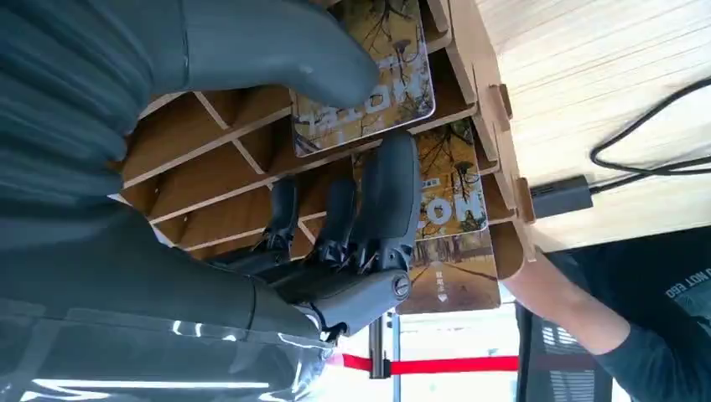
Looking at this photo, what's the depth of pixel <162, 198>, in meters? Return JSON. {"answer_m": 0.183}
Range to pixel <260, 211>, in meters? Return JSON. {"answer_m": 0.183}
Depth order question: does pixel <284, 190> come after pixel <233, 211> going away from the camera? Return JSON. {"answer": false}
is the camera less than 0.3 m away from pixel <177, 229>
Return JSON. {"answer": true}
